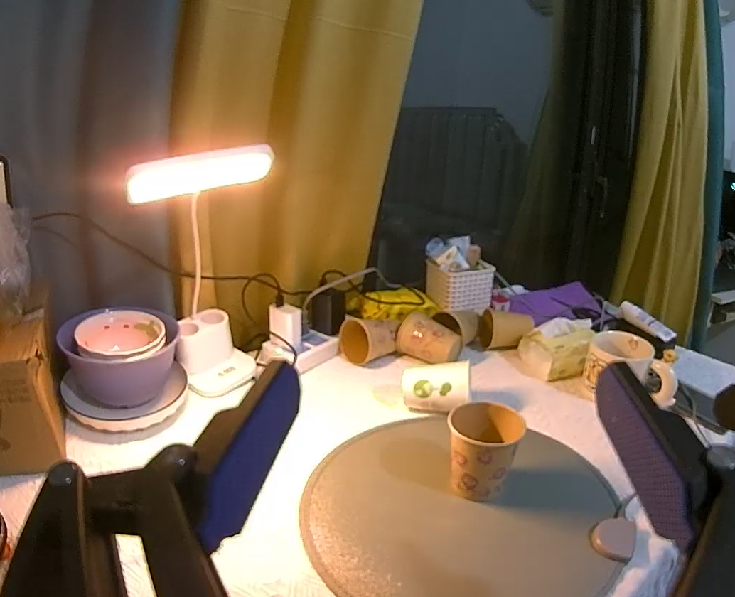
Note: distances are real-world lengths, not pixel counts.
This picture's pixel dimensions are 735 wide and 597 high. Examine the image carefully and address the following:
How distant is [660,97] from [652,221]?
0.385 metres

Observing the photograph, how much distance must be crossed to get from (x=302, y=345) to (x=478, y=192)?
2.552ft

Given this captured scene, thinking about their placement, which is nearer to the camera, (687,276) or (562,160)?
(687,276)

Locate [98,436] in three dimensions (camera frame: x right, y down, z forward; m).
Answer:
(-0.312, 0.162, 0.411)

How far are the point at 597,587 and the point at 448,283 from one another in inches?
21.53

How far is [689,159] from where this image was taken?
101.3 cm

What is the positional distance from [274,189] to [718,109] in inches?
52.54

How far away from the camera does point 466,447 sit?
36.1cm

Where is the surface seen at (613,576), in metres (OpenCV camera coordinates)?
(0.192, 0.247, 0.272)

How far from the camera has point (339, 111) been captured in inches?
22.86

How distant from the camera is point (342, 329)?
0.670 metres

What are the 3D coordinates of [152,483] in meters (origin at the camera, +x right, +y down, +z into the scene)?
(-0.048, 0.040, 0.080)

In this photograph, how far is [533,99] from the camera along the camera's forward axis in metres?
1.252

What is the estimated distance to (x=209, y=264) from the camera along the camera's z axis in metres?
0.564

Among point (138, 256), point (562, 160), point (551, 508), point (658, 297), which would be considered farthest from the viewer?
point (562, 160)

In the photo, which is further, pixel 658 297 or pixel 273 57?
pixel 658 297

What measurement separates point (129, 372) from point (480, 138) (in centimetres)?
104.7

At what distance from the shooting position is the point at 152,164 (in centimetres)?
34.5

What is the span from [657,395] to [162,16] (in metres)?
0.785

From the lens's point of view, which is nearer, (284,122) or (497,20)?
(284,122)

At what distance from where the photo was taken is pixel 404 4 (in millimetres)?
521

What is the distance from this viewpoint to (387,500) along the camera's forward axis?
390 millimetres

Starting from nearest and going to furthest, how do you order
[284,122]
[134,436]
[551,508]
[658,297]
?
1. [551,508]
2. [134,436]
3. [284,122]
4. [658,297]
